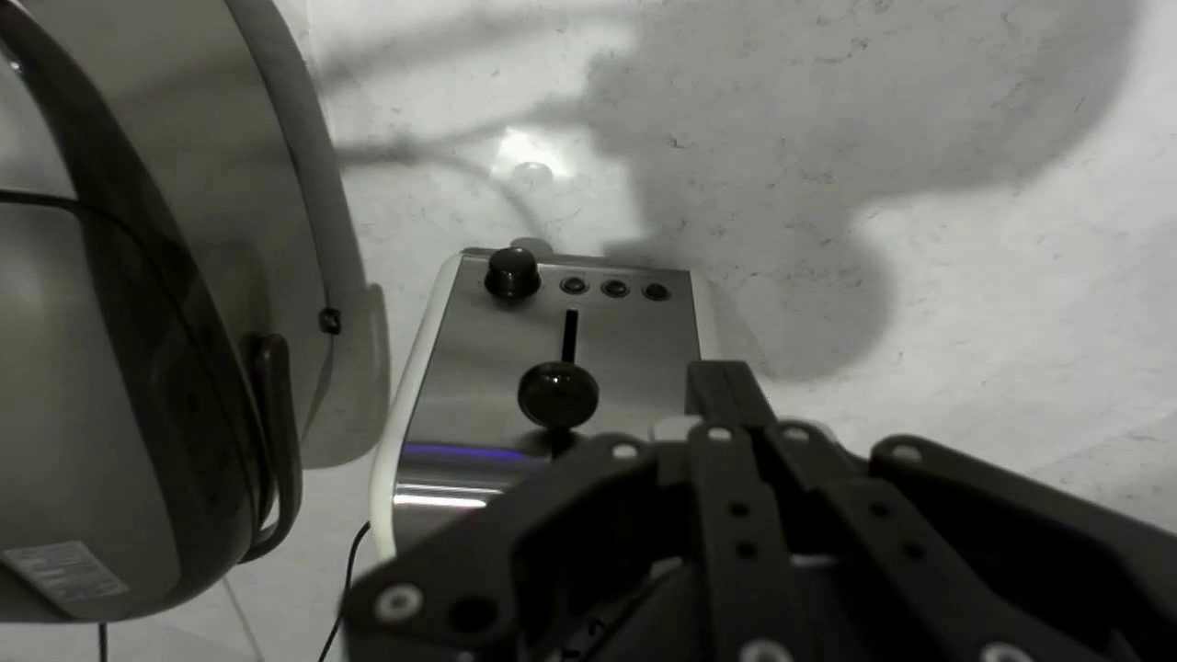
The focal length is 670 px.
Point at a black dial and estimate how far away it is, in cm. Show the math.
Location: (511, 272)
Edges: (505, 247), (517, 300)
Span in the image = √((517 - 505)² + (300 - 247)²) = 54 px
Physical span ≈ 2.9 cm
Depth = focal length · physical span / span in the image = 670 · 2.9 / 54 = 36.0 cm
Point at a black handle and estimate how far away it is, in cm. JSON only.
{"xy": [270, 440], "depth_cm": 32.2}
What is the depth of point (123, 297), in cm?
22.3
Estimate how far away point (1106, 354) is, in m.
0.446
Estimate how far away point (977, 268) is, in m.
0.406
